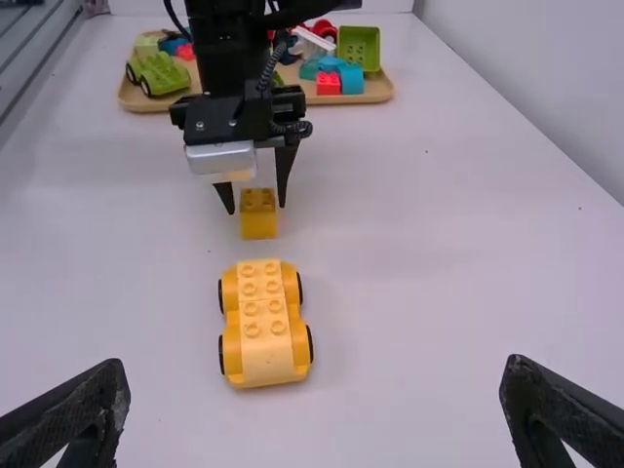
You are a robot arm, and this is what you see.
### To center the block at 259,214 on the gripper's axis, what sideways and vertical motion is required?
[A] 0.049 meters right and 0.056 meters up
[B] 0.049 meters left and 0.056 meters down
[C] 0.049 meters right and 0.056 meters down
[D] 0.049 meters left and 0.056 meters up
[B]

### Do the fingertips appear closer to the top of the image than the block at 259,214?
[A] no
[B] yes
[A]

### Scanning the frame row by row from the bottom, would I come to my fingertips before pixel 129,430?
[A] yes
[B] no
[B]

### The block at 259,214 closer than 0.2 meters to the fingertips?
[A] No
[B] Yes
[A]

